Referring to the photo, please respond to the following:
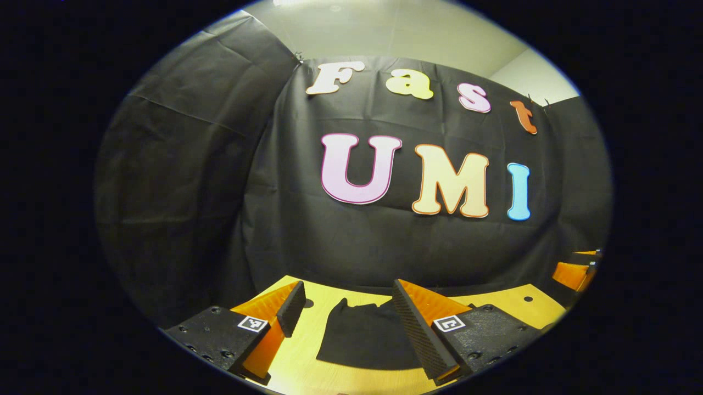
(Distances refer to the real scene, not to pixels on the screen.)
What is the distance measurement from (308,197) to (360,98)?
52.5 centimetres

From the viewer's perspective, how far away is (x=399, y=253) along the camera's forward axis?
1.815 feet

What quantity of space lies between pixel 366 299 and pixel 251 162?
0.735m

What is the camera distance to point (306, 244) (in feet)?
2.012

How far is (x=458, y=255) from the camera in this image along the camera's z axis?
51.2 cm

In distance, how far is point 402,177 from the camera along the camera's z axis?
1.888ft

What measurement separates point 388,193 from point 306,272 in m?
0.463

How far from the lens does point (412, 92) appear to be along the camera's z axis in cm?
60.8

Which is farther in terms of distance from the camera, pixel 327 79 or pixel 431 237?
pixel 327 79

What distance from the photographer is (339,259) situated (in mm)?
583

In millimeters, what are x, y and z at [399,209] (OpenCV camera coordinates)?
(160, 40, 567)

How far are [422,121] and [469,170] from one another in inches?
11.30

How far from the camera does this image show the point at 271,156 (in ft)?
2.221

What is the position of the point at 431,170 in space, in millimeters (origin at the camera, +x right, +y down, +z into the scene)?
(286, -114, 562)

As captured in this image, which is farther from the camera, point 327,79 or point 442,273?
point 327,79

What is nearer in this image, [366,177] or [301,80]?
[366,177]

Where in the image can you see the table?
(307, 362)

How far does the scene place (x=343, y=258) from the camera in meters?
0.581
